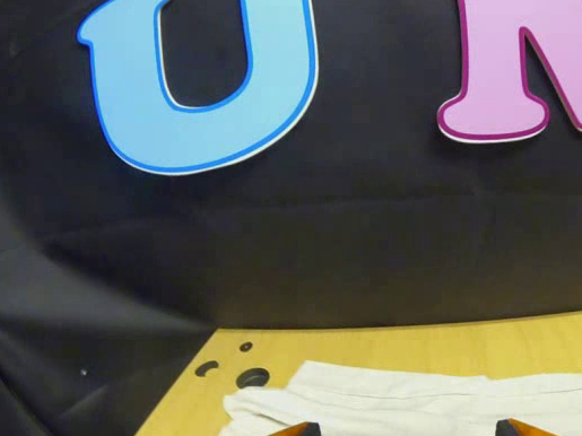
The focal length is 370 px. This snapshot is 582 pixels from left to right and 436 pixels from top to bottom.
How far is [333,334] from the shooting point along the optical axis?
54.0cm

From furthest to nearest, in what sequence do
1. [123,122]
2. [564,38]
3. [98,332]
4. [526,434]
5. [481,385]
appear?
[98,332] → [123,122] → [481,385] → [564,38] → [526,434]

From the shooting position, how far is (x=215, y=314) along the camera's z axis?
591 millimetres

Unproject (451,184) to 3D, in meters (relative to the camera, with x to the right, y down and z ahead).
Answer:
(0.171, -0.045, 0.364)

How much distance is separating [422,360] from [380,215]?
0.235 meters

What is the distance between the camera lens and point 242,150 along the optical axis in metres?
0.403

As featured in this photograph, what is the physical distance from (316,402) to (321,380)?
0.155ft

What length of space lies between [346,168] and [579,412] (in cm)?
41.2

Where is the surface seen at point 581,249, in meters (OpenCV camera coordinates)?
(0.361, 0.034, 0.347)

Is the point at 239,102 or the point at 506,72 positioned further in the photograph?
the point at 239,102

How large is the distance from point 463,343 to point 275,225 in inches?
12.67

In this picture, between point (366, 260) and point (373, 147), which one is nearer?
point (373, 147)

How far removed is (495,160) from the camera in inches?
13.21

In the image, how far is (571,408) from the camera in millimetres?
254

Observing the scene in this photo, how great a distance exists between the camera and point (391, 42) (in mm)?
314

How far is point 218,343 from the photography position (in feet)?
1.957

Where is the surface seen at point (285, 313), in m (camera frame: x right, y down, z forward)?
(-0.013, 0.166, 0.546)

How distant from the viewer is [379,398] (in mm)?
377

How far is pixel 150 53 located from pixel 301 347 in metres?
0.514

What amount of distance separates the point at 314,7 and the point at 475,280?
0.426 m

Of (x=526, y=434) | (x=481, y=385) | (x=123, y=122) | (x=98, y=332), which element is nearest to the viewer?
(x=526, y=434)

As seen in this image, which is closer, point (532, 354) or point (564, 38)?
point (564, 38)

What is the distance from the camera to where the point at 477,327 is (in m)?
0.462
